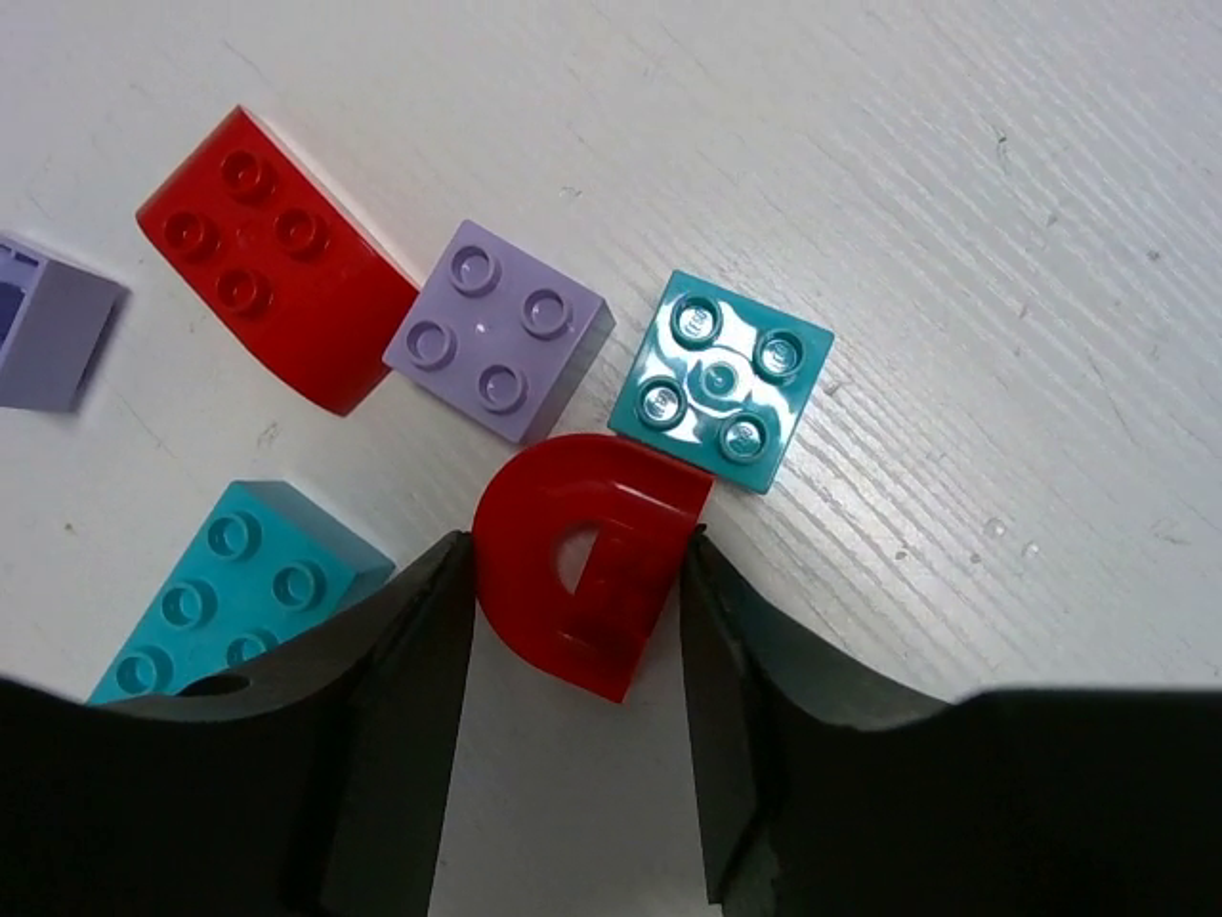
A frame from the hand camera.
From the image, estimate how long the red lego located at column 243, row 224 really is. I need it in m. 0.056 m
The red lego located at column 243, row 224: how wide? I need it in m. 0.031 m
